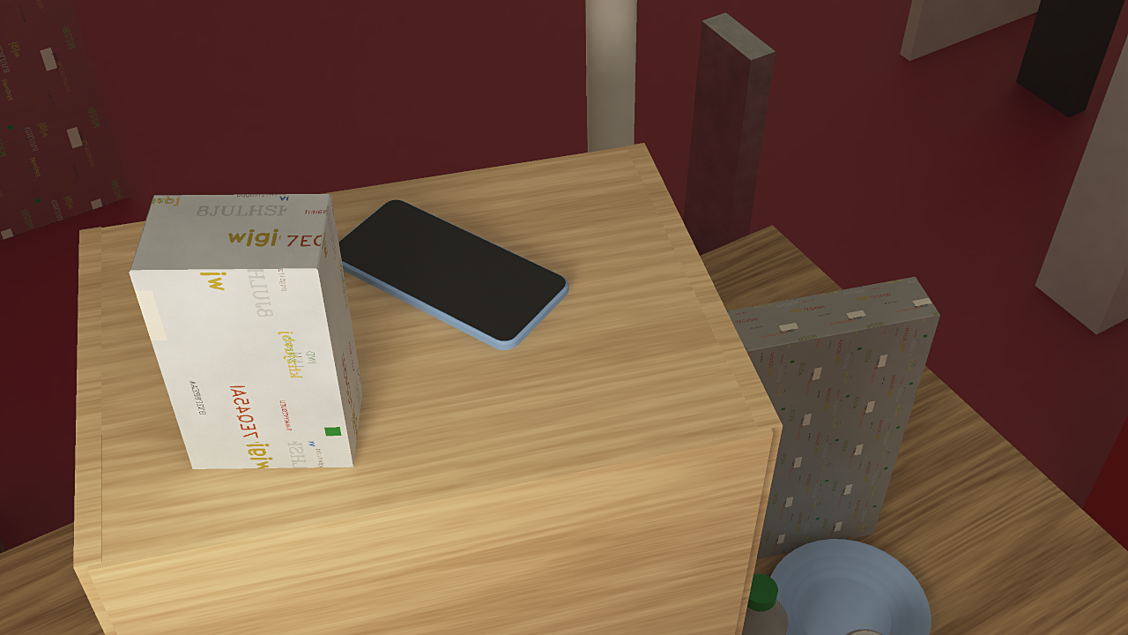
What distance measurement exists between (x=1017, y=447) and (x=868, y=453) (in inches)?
57.61

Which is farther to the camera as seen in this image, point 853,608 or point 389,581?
point 853,608

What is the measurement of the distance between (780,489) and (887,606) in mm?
171

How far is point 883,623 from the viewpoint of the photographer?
4.139 feet

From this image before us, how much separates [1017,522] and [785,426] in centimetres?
35.5

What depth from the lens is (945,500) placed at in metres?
1.373

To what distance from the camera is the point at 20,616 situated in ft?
4.155

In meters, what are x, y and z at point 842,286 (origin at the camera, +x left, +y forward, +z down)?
(-0.629, 2.881, -0.071)

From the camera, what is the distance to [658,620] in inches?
35.40

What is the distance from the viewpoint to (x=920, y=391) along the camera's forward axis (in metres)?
1.483

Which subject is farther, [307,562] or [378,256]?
[378,256]

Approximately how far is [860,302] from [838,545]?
31.2cm

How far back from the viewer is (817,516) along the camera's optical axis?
1288 mm

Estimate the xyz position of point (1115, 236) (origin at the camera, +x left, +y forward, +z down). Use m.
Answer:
(-1.135, 2.624, -0.166)

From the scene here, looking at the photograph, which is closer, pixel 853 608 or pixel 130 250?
pixel 130 250

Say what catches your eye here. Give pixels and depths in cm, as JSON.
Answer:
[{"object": "box", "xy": [836, 402], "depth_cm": 116.1}]

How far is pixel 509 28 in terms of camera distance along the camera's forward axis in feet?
11.872

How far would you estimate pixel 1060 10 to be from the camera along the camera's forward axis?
3.222 meters
